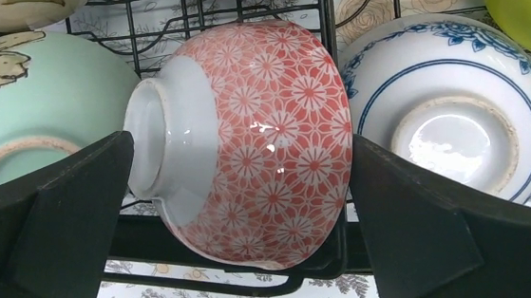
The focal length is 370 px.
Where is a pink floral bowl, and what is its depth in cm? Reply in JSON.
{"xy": [240, 128], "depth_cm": 12.2}
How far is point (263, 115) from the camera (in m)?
0.123
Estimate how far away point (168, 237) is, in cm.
23.0
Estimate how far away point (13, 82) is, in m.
0.167
